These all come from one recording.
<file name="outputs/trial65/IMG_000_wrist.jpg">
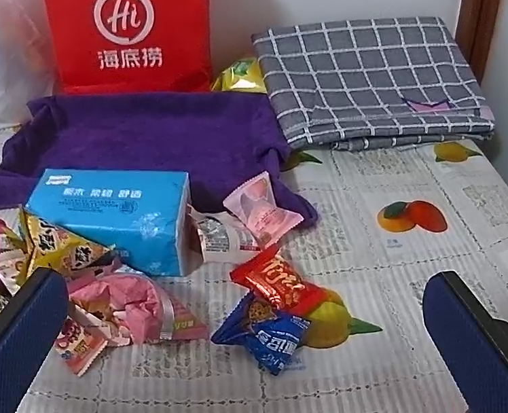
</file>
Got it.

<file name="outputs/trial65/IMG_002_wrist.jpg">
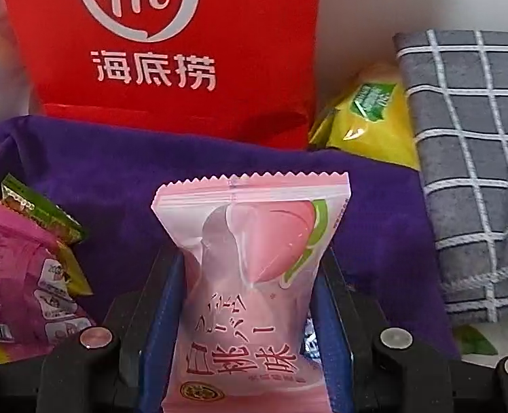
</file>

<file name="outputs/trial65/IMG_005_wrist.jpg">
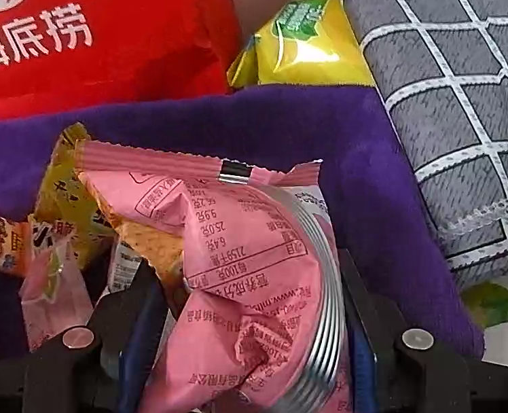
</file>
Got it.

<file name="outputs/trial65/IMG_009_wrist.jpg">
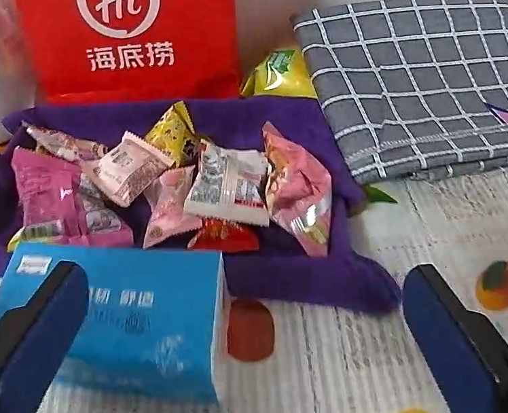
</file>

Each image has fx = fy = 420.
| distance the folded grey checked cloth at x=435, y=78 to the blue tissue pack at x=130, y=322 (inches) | 16 |
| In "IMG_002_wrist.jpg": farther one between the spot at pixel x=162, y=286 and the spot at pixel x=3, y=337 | spot at pixel x=3, y=337 |
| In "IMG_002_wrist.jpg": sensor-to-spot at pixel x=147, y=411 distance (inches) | 3 |
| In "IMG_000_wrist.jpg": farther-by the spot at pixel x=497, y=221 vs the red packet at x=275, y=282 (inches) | 3 |
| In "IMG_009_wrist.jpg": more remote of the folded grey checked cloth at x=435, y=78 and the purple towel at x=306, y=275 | folded grey checked cloth |
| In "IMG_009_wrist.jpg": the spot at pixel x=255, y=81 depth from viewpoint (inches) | 18 |
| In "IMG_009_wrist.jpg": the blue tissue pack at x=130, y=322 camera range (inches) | 9 |
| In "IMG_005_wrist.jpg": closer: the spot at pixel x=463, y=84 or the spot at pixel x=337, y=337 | spot at pixel x=337, y=337 |
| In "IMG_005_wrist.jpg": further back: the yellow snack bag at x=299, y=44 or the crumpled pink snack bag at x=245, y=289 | yellow snack bag |
